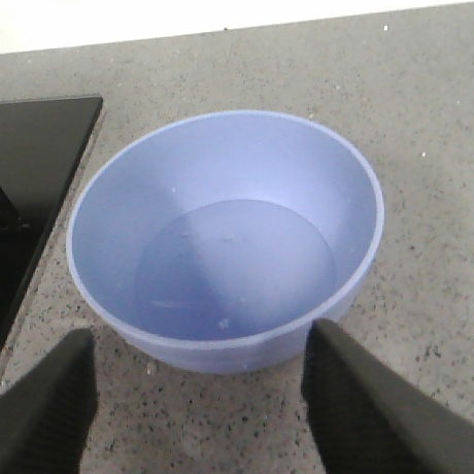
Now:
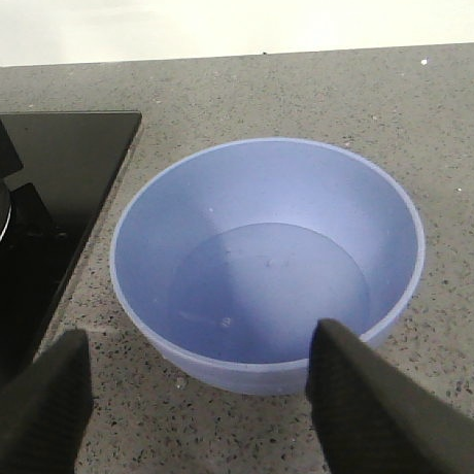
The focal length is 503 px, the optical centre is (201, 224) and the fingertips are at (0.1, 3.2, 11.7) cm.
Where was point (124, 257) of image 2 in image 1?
[83, 244]
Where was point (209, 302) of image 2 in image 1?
[176, 284]
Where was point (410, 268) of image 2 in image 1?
[370, 235]
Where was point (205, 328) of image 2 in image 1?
[172, 310]
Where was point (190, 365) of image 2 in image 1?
[158, 349]
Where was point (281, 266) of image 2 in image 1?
[248, 242]
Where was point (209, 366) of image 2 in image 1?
[178, 348]
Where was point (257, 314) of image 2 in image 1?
[225, 292]
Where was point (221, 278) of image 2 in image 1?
[187, 259]
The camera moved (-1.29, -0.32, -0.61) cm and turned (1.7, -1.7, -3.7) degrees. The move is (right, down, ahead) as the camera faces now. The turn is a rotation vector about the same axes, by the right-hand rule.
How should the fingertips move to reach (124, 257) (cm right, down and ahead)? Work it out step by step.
In image 1: (83, 244)
Lens distortion: small
Corrected for the turn = (83, 244) rotated by (-1.7, 1.7, 3.7) degrees = (97, 252)
Disparity in x = 97 - 124 = -27 px
Pixels from centre = 97 - 201 = -104 px
Depth = (focal length · move right - pixels from centre · move ahead) / disparity = (503 · (-1.29) - (-104) · (-0.61)) / (-27) = (-648.87 - 63.44) / (-27) = -712.31 / (-27) = 26.4 cm
Right of the camera = (x - centre x) · depth / focal length = (124 - 201) · 26.4 / 503 = -4.0 cm
Down from the camera = (y - centre y) · depth / focal length = (257 - 224) · 26.4 / 503 = 1.7 cm
Offset = (right, down, depth) - fingertips = (-4.0, 1.7, 26.4) - (0.1, 3.2, 11.7) = (-4.1, -1.5, 14.7) cm
Between the fingers? no
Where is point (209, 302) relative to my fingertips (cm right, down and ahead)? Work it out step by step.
In image 1: (176, 284)
Lens distortion: small
Corrected for the turn = (176, 284) rotated by (-1.7, 1.7, 3.7) degrees = (187, 298)
Disparity in x = 187 - 209 = -22 px
Pixels from centre = 187 - 201 = -14 px
Depth = (focal length · move right - pixels from centre · move ahead) / disparity = (503 · (-1.29) - (-14) · (-0.61)) / (-22) = (-648.87 - 8.54) / (-22) = -657.41 / (-22) = 29.9 cm
Right of the camera = (x - centre x) · depth / focal length = (209 - 201) · 29.9 / 503 = 0.5 cm
Down from the camera = (y - centre y) · depth / focal length = (302 - 224) · 29.9 / 503 = 4.6 cm
Offset = (right, down, depth) - fingertips = (0.5, 4.6, 29.9) - (0.1, 3.2, 11.7) = (0.4, 1.4, 18.2) cm
Between the fingers? no
